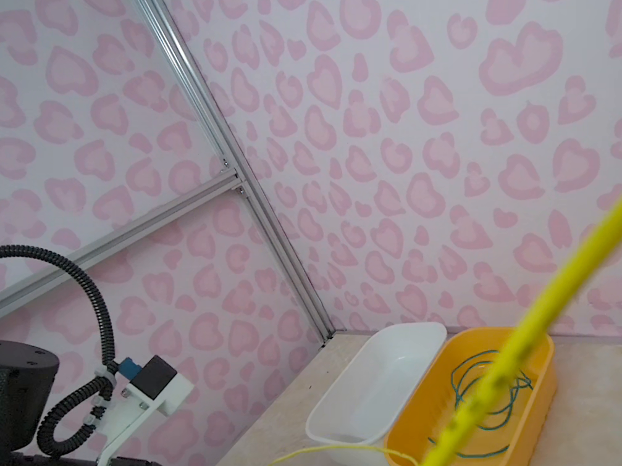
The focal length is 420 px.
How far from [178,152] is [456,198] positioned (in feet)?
1.805

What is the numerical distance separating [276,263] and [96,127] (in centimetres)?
40.2

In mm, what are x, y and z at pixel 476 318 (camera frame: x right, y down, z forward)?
(296, 143, 687)

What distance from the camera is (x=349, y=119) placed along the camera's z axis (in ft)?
2.308

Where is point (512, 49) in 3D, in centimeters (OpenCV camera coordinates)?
(24.4, -20.5, 48.7)

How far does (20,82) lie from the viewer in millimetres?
761

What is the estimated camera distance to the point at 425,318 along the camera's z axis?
0.778 meters

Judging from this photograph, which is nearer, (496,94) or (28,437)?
(28,437)

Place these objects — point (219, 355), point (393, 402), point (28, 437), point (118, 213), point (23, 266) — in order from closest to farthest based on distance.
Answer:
point (28, 437) < point (393, 402) < point (23, 266) < point (118, 213) < point (219, 355)

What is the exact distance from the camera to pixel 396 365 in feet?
2.300

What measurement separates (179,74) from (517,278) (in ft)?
2.376

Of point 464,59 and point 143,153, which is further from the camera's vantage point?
point 143,153

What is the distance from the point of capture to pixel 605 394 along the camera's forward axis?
0.433 m

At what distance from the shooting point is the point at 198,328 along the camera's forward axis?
856 millimetres

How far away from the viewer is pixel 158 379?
0.379m

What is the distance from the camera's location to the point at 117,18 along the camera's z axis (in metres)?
0.858

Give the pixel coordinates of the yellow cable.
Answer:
(566, 268)

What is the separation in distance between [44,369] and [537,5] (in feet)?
1.846
